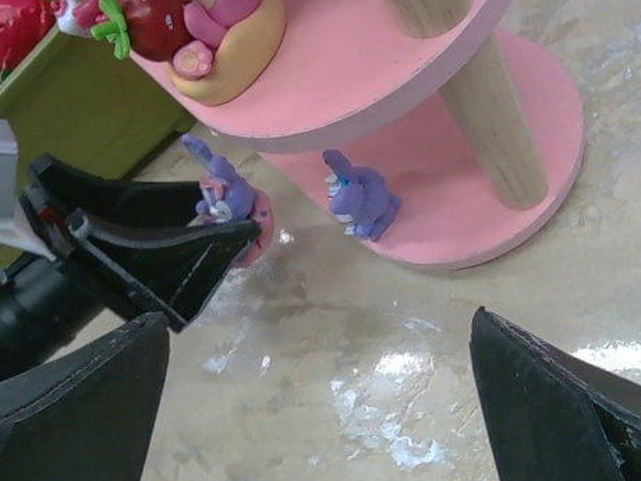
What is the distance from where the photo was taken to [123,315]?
32.6 centimetres

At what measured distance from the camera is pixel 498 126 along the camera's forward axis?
0.251 meters

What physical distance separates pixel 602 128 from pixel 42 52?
0.407 metres

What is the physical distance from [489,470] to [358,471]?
0.085 metres

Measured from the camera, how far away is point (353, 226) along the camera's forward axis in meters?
0.370

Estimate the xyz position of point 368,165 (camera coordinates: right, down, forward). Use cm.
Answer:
(3.5, -5.4, 40.0)

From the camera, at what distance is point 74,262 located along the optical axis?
11.59 inches

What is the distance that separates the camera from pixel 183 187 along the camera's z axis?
388mm

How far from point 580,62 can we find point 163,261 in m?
0.308

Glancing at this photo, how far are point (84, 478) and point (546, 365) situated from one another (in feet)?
0.285

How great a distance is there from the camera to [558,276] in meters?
0.335

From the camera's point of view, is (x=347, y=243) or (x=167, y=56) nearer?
(x=167, y=56)

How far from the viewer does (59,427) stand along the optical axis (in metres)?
0.087

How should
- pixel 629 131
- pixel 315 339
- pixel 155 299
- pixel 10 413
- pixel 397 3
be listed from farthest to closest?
pixel 315 339
pixel 629 131
pixel 155 299
pixel 397 3
pixel 10 413

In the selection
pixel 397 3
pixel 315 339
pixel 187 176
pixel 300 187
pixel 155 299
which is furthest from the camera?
pixel 187 176

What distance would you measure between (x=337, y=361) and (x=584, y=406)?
0.313 meters

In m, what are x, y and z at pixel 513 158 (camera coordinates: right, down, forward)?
(0.098, -0.041, 0.278)

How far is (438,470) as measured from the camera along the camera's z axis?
329 mm

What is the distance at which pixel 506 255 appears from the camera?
0.356 metres

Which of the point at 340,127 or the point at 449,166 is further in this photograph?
the point at 449,166

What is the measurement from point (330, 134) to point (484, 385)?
11.8cm

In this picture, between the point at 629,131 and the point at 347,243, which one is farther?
the point at 347,243

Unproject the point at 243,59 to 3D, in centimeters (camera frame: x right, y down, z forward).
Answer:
(-3.2, -7.5, 22.9)
